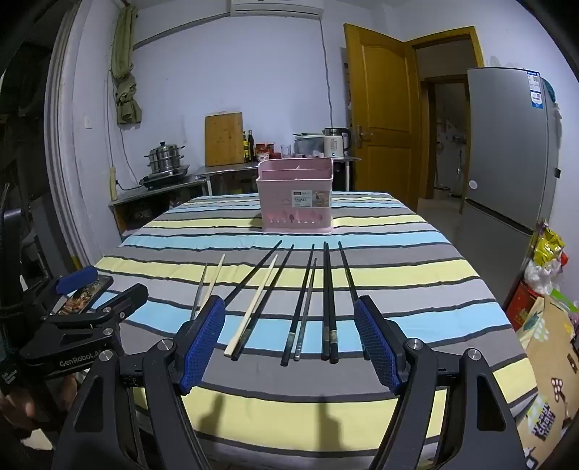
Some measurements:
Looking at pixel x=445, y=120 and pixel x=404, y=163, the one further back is pixel x=445, y=120.
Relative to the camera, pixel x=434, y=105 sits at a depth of two hundred forty-two centimetres.
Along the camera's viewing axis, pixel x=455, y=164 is three hundred one centimetres out.
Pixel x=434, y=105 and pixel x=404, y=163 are one hundred ninety-six centimetres apart.
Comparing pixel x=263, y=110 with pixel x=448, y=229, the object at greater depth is pixel x=448, y=229.
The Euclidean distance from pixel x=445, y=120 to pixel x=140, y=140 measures four hundred thirty centimetres.
